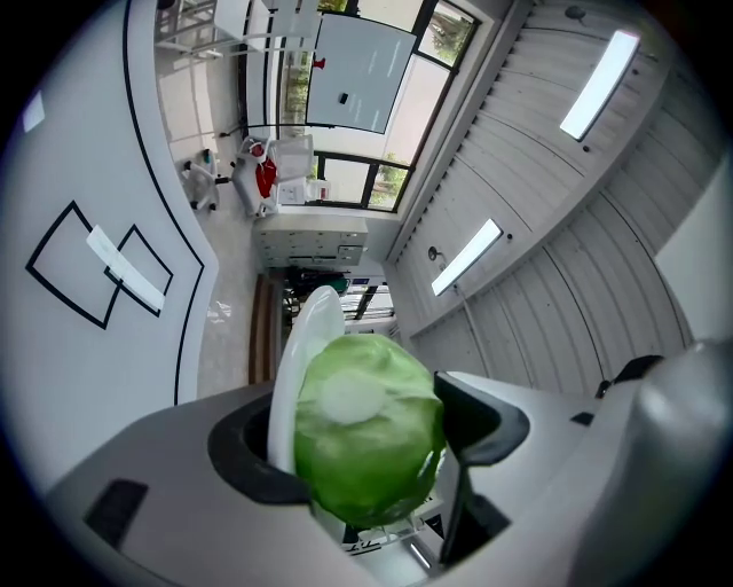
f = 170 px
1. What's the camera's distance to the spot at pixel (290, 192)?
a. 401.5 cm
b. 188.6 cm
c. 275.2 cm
b. 188.6 cm
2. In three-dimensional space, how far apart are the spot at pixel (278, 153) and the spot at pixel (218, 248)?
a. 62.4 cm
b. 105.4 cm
b. 105.4 cm
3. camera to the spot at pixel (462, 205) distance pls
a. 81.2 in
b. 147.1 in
a. 81.2 in
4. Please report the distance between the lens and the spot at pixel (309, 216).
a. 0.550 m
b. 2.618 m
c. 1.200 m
b. 2.618 m
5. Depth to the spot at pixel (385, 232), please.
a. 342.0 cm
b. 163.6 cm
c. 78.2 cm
a. 342.0 cm
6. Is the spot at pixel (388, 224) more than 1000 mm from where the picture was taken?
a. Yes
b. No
a. Yes
